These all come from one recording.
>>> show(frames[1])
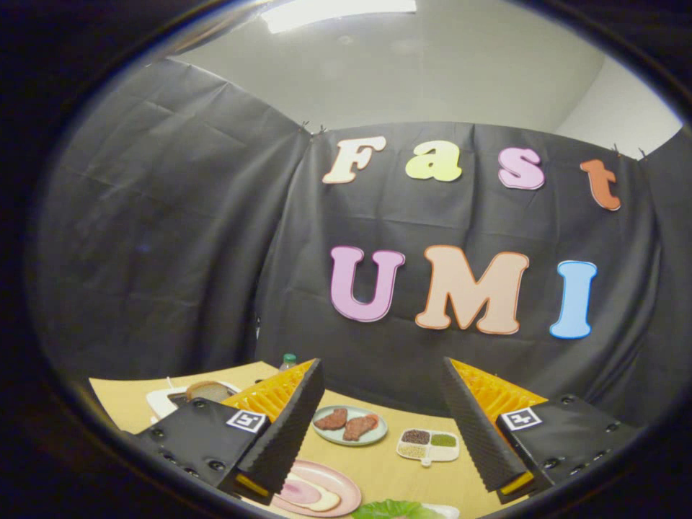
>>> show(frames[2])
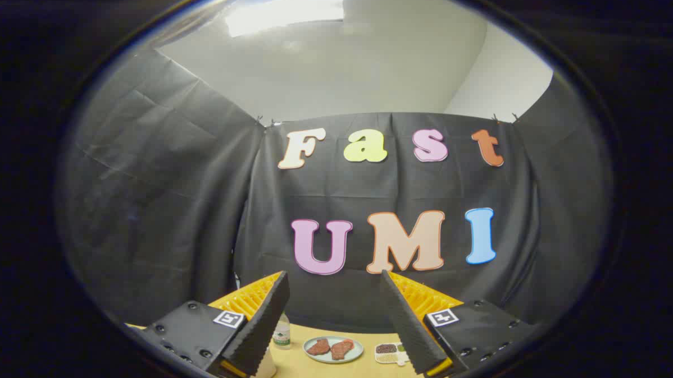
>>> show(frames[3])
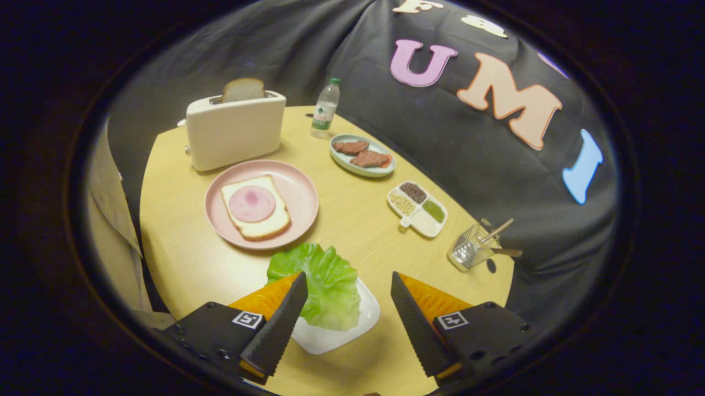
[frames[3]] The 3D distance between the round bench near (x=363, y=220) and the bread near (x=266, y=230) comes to 192 mm.
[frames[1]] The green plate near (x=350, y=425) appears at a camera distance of 478 mm.
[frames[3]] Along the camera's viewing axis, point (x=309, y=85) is 755 mm out.
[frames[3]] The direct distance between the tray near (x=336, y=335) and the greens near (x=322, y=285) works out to 85 mm.
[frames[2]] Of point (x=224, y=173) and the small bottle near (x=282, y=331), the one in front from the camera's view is the small bottle near (x=282, y=331).
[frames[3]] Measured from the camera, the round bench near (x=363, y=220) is 366 mm away.
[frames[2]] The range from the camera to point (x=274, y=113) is 2261 mm.
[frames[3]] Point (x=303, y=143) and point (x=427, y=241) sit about 456 mm from each other.
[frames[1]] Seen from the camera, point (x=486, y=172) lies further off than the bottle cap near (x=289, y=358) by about 177 mm.
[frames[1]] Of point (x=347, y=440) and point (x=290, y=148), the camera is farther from point (x=290, y=148).
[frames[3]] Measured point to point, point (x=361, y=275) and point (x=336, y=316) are 99 mm apart.
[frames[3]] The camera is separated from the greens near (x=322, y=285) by 222 mm.
